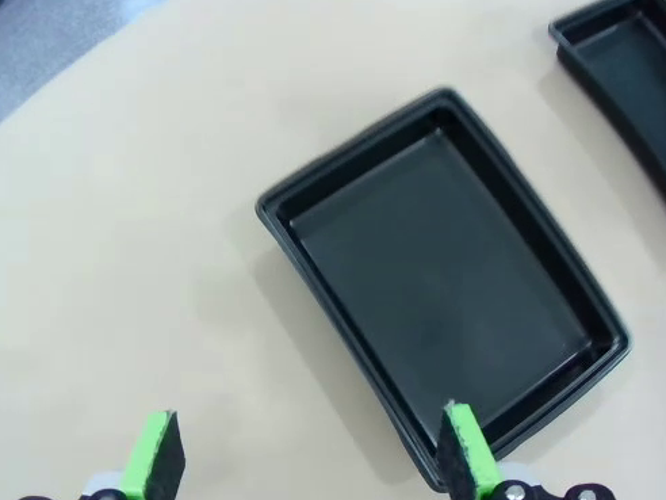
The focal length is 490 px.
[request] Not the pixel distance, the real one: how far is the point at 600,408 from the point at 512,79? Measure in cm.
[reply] About 22.4 cm, straight-line.
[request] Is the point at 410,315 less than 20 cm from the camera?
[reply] No.
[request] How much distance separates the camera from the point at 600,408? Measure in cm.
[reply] Roughly 25.8 cm.
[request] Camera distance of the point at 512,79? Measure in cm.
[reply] About 30.8 cm from the camera.
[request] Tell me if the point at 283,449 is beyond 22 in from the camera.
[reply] No.
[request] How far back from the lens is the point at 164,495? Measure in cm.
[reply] I'd estimate 11.3 cm.
